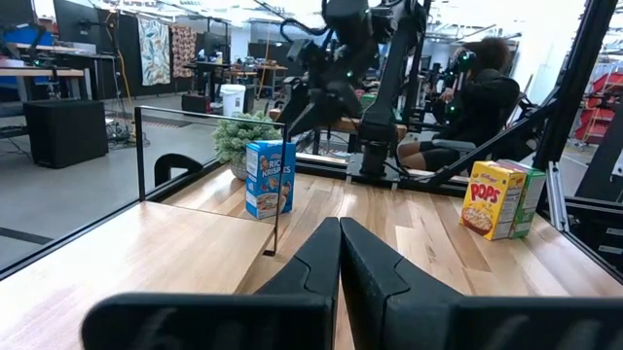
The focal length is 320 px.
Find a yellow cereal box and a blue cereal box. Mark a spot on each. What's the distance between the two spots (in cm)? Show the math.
Yellow cereal box: pixel (496, 181), depth: about 52.7 cm
Blue cereal box: pixel (263, 151), depth: about 50.5 cm
Gap in the image plane: about 39.2 cm
Depth gap = 52.7 - 50.5 = 2.2 cm
Total distance = sqrt(gap in the image plane^2 + depth gap^2) = sqrt(39.2^2 + 2.2^2) = 39.3 cm
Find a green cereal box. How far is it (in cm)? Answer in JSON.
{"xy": [535, 175], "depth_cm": 51.9}
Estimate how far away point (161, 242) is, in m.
0.36
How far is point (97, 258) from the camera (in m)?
0.32
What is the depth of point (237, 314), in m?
0.04
